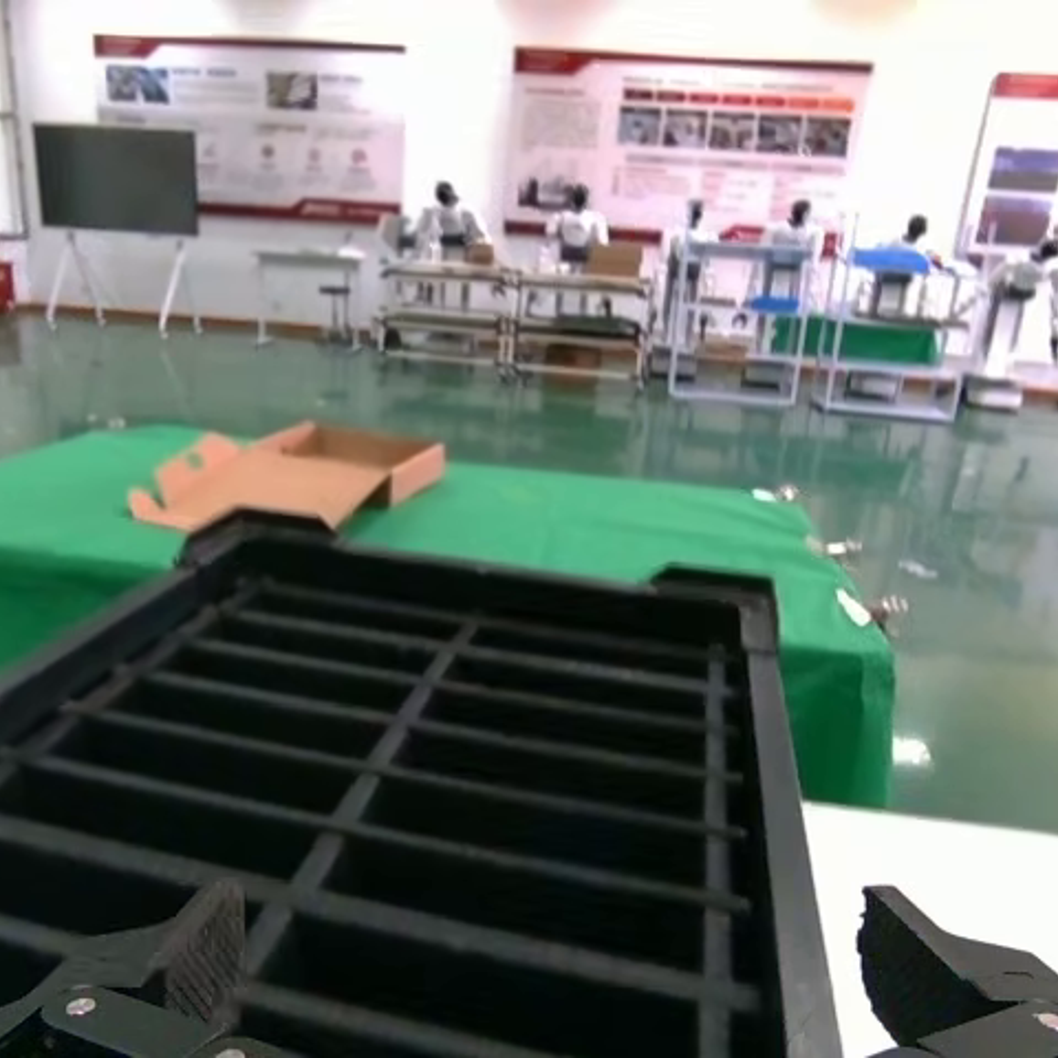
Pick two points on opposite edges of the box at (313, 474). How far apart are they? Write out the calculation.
Physical span ≈ 41.5 cm
Endpoints: (154, 480), (441, 471)
Apparent span = √((441 − 154)² + (480 − 471)²) = 287 px
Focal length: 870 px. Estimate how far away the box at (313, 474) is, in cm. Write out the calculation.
Distance = focal length × physical span / apparent span = 870 × 41.5 / 287 = 125.8 cm
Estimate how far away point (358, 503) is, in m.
1.112
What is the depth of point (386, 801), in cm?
34.7
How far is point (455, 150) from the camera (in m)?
5.733
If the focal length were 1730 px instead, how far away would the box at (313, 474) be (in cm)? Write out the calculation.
Distance = focal length × physical span / apparent span = 1730 × 41.5 / 287 = 250.2 cm
